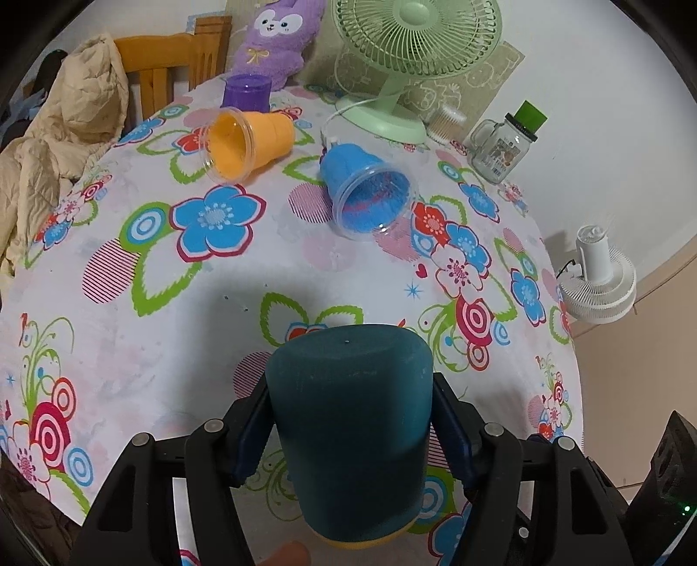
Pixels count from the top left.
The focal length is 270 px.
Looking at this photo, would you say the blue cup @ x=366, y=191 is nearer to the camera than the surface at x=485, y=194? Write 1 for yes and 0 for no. 1
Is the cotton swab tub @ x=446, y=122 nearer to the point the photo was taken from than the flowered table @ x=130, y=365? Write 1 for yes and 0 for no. 0
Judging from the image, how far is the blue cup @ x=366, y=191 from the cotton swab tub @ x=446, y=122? About 12.7 in.
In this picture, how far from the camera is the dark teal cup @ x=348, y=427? Somewhere near 3.2 in.
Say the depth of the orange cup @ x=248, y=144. Around 7.1 in.
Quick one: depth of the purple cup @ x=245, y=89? About 7.7 in from the camera.
